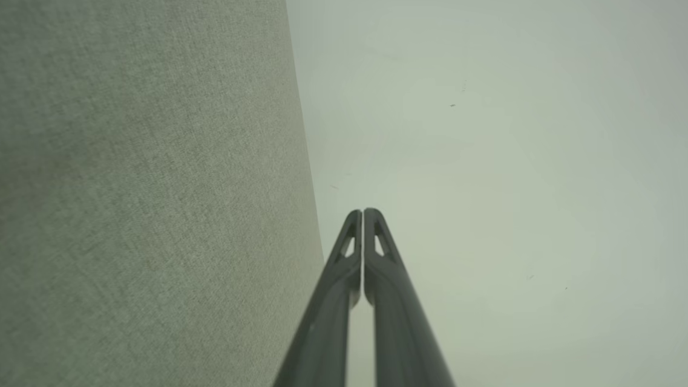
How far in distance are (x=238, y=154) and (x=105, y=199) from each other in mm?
114

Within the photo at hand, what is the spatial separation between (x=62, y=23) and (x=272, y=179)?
20.3 centimetres

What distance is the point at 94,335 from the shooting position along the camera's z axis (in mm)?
127

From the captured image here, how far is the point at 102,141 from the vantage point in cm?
13.2

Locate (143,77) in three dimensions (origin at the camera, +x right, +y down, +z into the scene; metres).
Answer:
(-0.101, -0.058, 0.152)

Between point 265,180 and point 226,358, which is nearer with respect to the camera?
point 226,358

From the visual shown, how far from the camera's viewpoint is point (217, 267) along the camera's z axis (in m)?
0.209

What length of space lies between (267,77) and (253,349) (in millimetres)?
264

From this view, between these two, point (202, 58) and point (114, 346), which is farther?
point (202, 58)

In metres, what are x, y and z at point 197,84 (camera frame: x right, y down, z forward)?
(-0.093, -0.069, 0.192)

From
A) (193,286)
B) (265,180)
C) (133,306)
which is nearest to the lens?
(133,306)

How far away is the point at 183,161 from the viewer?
0.178m

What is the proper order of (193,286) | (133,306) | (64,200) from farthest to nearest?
(193,286), (133,306), (64,200)

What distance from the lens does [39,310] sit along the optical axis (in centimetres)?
10.7

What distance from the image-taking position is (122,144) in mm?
141

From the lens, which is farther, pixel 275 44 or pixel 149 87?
pixel 275 44

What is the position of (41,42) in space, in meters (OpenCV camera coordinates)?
(-0.112, -0.056, 0.108)

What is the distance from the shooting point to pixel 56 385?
0.111 meters

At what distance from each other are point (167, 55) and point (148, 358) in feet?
0.546

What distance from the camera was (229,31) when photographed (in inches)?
9.12

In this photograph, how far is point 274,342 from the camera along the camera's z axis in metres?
0.303

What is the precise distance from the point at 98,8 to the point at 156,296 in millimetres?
140

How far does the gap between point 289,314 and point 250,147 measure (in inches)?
8.21
